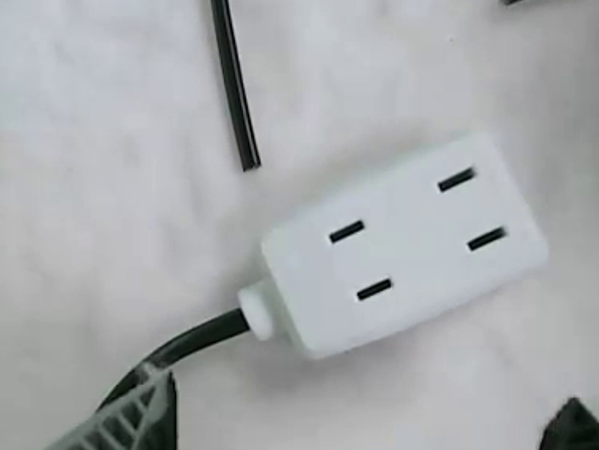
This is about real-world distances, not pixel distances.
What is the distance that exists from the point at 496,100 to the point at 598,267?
3.8 cm

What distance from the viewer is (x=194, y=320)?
0.498 ft

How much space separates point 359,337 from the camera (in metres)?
0.132

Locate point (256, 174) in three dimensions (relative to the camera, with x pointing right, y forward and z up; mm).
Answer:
(-9, 155, 11)

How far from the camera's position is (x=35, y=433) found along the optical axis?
5.95 inches

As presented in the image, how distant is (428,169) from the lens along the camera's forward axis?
0.441 feet

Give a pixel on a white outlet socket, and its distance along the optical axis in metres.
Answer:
[405,244], 0.134 metres

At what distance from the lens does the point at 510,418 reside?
146 mm

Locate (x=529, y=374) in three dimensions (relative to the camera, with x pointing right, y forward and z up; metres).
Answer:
(0.045, 0.147, -0.030)

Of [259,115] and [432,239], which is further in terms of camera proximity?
[259,115]

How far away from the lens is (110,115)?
0.158m

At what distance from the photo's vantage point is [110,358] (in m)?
0.152

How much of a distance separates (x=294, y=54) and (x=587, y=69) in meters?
0.058

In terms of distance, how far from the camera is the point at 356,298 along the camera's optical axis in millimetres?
132

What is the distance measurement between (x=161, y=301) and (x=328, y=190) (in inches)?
1.69

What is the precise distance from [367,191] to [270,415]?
5.2 cm

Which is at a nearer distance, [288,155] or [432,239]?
[432,239]
